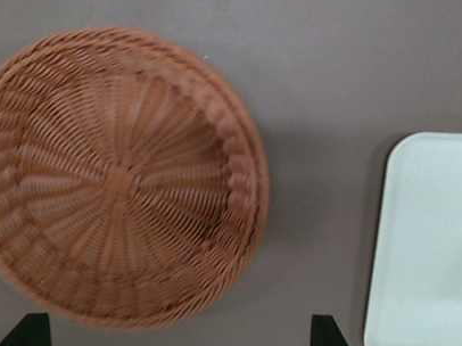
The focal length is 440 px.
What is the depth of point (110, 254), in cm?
47.4
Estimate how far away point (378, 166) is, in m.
0.452
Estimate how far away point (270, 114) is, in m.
0.442
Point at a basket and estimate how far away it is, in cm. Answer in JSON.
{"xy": [114, 179], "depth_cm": 45.5}
